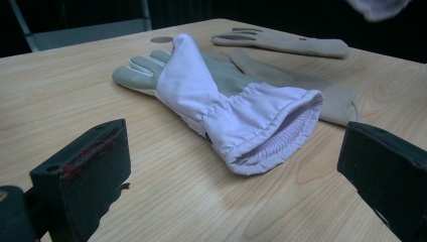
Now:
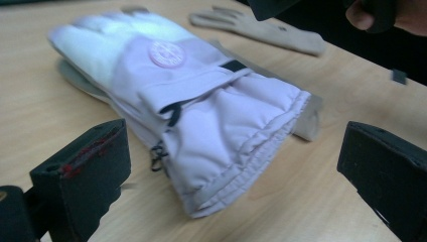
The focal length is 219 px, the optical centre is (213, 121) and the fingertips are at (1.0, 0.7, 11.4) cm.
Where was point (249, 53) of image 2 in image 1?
[273, 62]
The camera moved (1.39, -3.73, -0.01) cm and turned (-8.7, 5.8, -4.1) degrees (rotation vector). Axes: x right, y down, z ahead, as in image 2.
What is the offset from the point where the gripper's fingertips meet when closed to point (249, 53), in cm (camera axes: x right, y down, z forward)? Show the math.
In image 1: (273, 62)
Lens distortion: small
Without the rotation = (273, 62) rotated by (8.7, -5.8, 4.1) degrees = (258, 30)
Parallax in y = 30 − 53 = -23 px
Pixels from centre = 30 − 121 = -91 px
Depth = (focal length × move down − pixels from centre × move ahead) / parallax = (219 × (-3.73) − (-91) × (-0.01)) / (-23) = (-816.87 − 0.91) / (-23) = -817.78 / (-23) = 35.6 cm
Right of the camera = (x − centre x) × depth / focal length = (249 − 213) × 35.6 / 219 = 5.9 cm
Down from the camera = (y − centre y) × depth / focal length = (53 − 121) × 35.6 / 219 = -11.1 cm
Offset = (right, down, depth) − fingertips = (5.9, -11.1, 35.6) − (1.0, 0.7, 11.4) = (4.9, -11.8, 24.2) cm
Between the fingers? no
